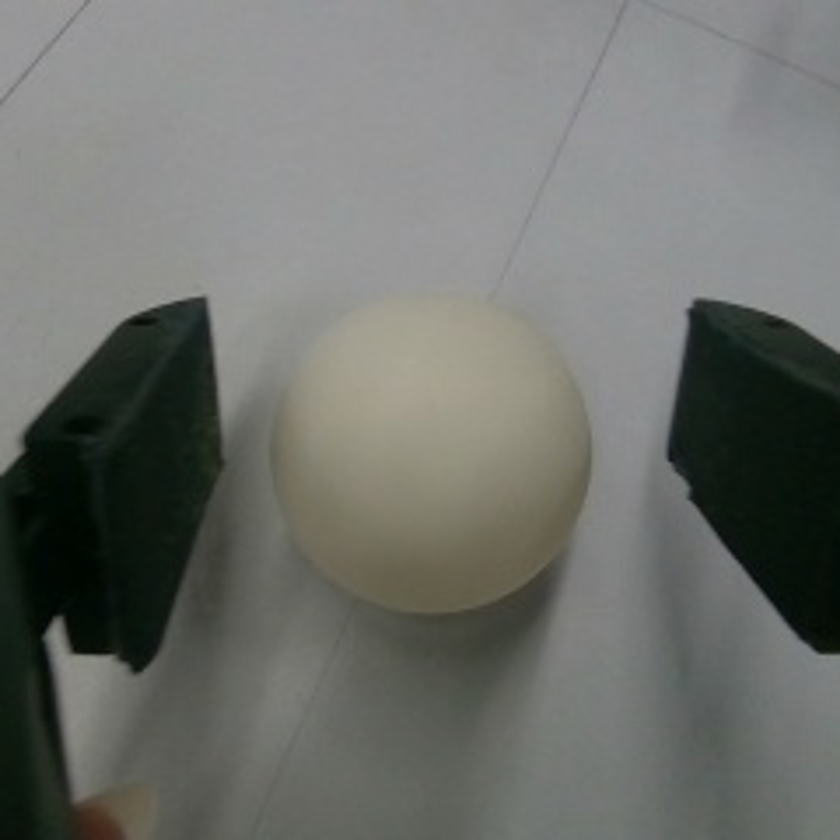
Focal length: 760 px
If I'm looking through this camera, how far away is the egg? Close to 80 mm.
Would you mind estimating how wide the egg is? The egg: about 37 mm.
